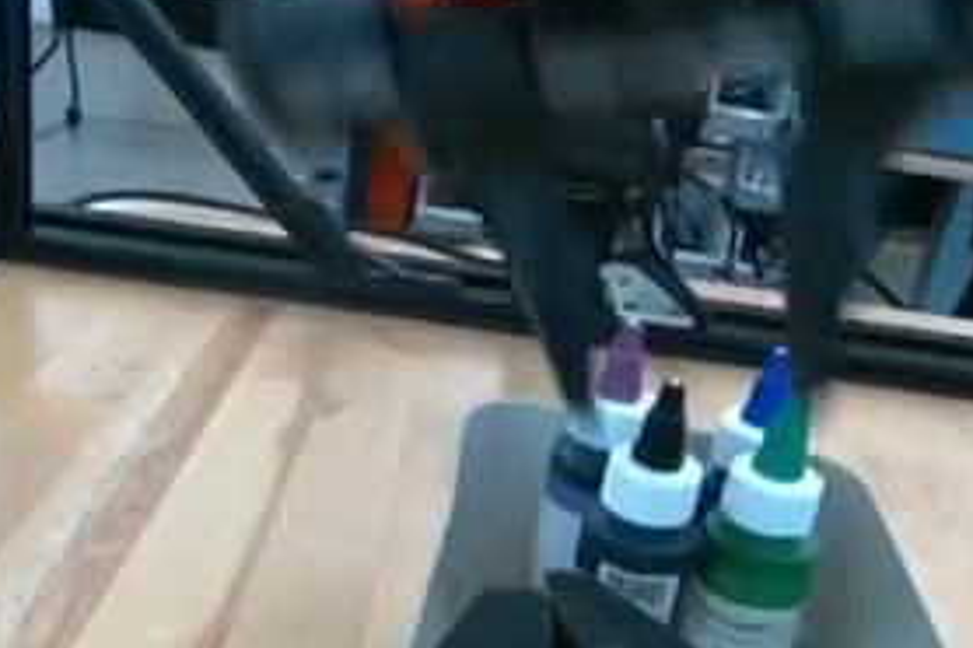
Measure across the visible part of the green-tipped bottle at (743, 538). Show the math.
Real size ≈ 3.3 cm
Edges: (704, 527), (815, 558)
Size in the image = √((815 - 704)² + (558 - 527)²) = 115 px
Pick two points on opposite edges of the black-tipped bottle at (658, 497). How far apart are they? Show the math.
Real size ≈ 2.8 cm
Edges: (608, 477), (696, 512)
Size in the image = √((696 - 608)² + (512 - 477)²) = 95 px
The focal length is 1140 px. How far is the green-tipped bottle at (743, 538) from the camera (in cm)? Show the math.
Distance = focal length · real size / size in the image = 1140 · 3.3 / 115 = 32.7 cm
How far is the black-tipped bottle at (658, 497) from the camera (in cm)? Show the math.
Distance = focal length · real size / size in the image = 1140 · 2.8 / 95 = 33.6 cm
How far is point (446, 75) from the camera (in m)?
0.230
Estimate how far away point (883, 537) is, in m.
0.347
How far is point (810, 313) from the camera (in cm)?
23.6
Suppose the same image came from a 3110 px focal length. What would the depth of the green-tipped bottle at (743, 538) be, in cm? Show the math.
Distance = focal length · real size / size in the image = 3110 · 3.3 / 115 = 89.2 cm
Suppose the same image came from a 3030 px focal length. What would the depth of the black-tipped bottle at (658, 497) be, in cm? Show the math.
Distance = focal length · real size / size in the image = 3030 · 2.8 / 95 = 89.3 cm
